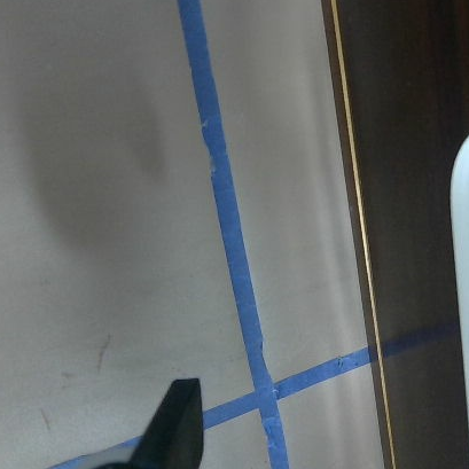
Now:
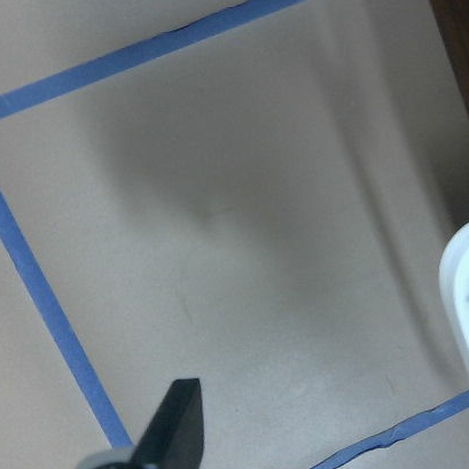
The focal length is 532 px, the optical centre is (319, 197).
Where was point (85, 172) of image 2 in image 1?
out of view
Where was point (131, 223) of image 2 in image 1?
out of view
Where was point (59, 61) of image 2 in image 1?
out of view
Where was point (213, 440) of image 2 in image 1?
out of view
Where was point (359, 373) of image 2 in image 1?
[7, 402]
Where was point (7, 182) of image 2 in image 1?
out of view
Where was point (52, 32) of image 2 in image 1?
out of view
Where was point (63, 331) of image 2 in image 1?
out of view
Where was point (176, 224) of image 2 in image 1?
out of view
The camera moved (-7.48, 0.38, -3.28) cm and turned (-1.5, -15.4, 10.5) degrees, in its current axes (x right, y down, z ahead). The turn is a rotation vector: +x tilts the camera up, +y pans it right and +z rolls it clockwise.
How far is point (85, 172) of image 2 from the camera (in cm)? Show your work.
In image 1: out of view, so can't triangulate
Estimated depth: about 25.8 cm
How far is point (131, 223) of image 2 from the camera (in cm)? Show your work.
In image 1: out of view, so can't triangulate
Estimated depth: about 26.4 cm
